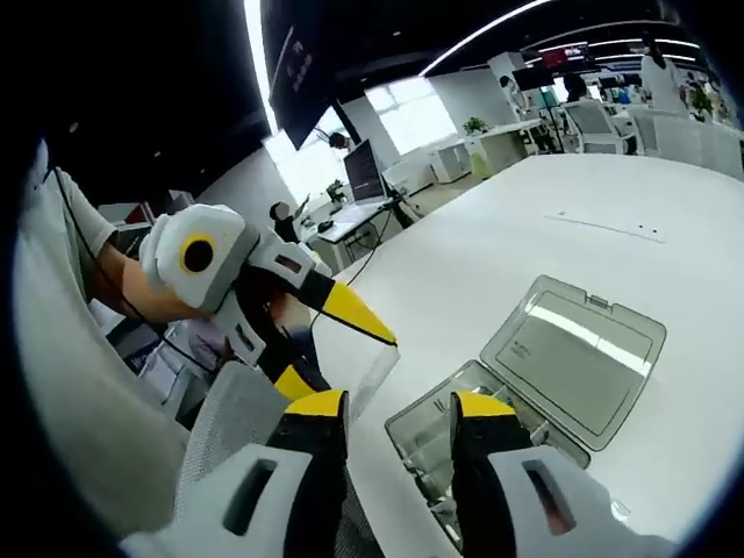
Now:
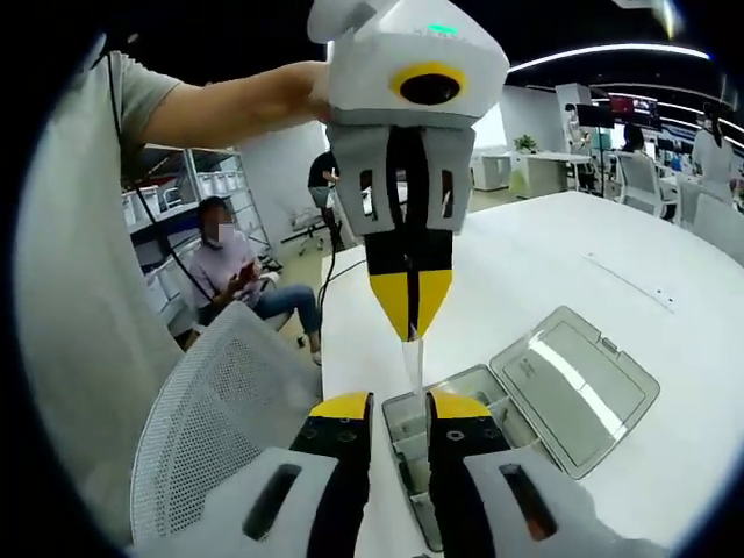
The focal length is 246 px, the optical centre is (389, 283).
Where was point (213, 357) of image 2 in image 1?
[217, 418]
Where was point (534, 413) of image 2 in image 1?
[538, 393]
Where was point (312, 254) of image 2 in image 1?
hidden
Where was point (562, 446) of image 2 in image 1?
[577, 420]
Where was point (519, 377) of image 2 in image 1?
[513, 361]
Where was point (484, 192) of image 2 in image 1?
[450, 184]
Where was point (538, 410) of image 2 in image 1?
[542, 389]
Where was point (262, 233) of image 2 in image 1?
hidden
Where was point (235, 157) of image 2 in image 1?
hidden
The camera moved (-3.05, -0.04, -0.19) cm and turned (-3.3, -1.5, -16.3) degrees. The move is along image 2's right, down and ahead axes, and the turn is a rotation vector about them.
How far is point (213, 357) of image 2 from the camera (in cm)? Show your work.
Match in image 1: (217, 418)
Lens distortion: too large to triangulate
Depth by eye: about 21.5 cm
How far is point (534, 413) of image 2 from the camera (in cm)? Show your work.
Match in image 1: (538, 393)
Lens distortion: too large to triangulate
Depth by eye: about 17.9 cm
